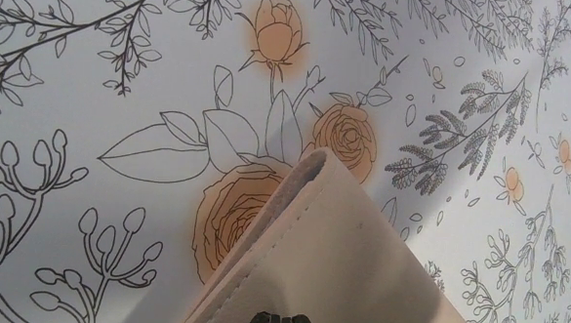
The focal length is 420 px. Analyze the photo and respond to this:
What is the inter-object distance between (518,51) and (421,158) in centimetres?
9.1

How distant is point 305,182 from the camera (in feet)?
0.373

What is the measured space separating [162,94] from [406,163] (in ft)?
0.292

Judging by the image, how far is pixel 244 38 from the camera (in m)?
0.113

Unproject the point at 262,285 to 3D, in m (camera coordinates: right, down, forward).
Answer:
(-0.005, 0.028, 0.094)

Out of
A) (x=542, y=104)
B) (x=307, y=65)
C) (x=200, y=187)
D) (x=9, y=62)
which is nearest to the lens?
(x=9, y=62)

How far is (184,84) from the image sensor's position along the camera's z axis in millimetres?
102

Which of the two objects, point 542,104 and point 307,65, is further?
point 542,104

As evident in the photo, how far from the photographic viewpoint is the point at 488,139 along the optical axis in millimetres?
182

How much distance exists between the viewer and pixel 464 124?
0.172 m

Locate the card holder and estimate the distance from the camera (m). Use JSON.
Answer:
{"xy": [346, 255], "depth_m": 0.105}

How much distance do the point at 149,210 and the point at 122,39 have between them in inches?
1.52

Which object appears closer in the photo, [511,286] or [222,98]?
[222,98]

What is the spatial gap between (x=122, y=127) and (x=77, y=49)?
18 millimetres

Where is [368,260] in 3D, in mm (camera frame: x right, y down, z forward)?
(21, 26, 109)

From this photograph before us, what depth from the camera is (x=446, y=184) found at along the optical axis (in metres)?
0.163

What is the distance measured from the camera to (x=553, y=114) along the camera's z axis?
0.221m

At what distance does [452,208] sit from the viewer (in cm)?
16.5
